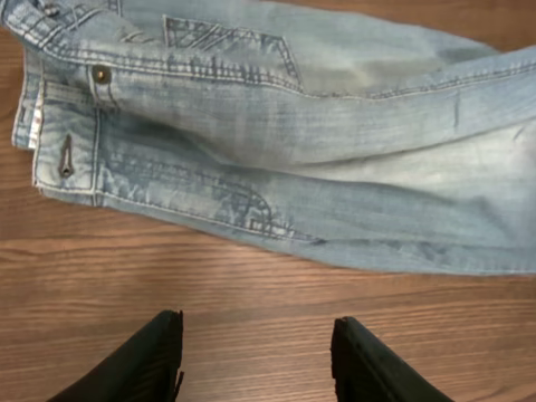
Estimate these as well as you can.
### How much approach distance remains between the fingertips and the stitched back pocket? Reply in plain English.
The along-axis distance from the fingertips to the stitched back pocket works out to 0.283 meters.

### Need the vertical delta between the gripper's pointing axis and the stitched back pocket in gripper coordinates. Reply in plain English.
To line the gripper up with the stitched back pocket in its own frame, it must move 0.052 meters up.

